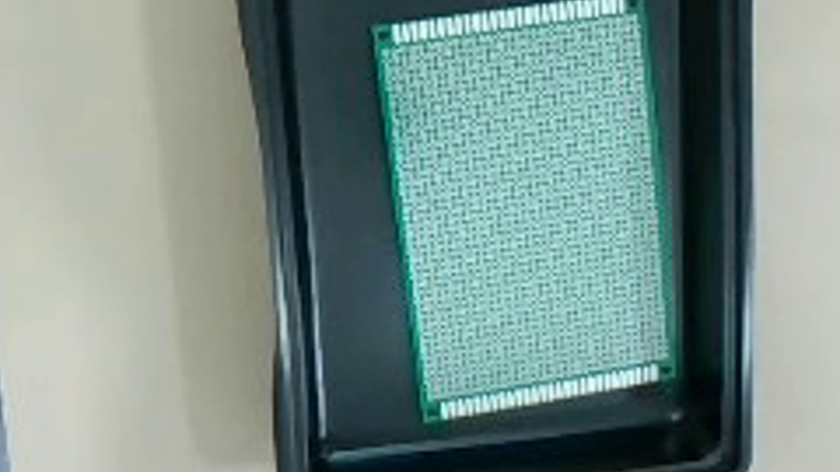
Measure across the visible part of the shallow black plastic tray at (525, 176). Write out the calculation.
Physical size ≈ 13.2 cm
Edge pixels: (267, 192), (746, 164)
Size in pixels = √((746 - 267)² + (192 - 164)²) = 480 px
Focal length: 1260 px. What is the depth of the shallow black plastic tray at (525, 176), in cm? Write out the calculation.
Distance from the camera = focal length · physical size / size in pixels = 1260 · 13.2 / 480 = 34.6 cm
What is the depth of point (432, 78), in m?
0.35
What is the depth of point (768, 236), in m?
0.38
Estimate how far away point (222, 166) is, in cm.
35.4
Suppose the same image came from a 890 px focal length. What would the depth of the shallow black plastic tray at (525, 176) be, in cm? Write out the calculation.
Distance from the camera = focal length · physical size / size in pixels = 890 · 13.2 / 480 = 24.5 cm
